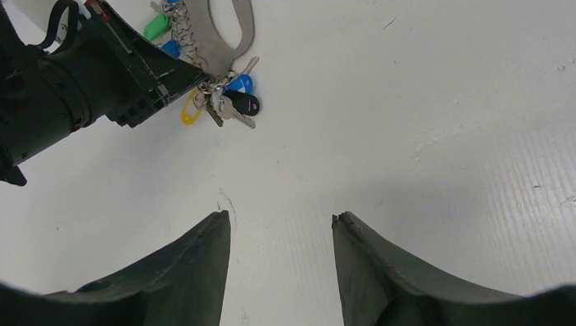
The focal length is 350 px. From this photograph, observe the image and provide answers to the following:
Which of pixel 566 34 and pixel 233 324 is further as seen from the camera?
pixel 233 324

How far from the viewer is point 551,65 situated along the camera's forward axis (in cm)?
25.7

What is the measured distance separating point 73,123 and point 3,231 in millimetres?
474

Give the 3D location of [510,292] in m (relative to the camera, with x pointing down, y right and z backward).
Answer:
(0.095, 0.163, -0.256)

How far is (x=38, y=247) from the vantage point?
1.762 feet

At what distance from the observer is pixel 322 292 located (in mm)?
322

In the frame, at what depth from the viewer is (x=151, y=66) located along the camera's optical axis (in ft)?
1.113

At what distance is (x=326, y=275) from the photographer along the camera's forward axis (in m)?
0.322

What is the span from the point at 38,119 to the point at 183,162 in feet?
0.587

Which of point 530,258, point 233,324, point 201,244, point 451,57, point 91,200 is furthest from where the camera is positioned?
point 91,200

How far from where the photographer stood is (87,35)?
29.0cm

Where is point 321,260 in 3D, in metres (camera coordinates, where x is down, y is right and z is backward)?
(0.091, 0.031, -0.325)

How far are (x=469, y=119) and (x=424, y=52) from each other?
68 millimetres

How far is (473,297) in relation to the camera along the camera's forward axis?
0.061 m

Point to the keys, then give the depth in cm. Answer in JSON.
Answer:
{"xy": [225, 102], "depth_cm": 38.6}

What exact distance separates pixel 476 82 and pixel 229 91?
0.233 metres

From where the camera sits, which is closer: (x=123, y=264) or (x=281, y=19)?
(x=281, y=19)

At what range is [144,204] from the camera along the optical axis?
0.436 m

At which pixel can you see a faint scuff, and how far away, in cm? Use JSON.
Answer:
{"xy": [223, 201], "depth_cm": 38.1}
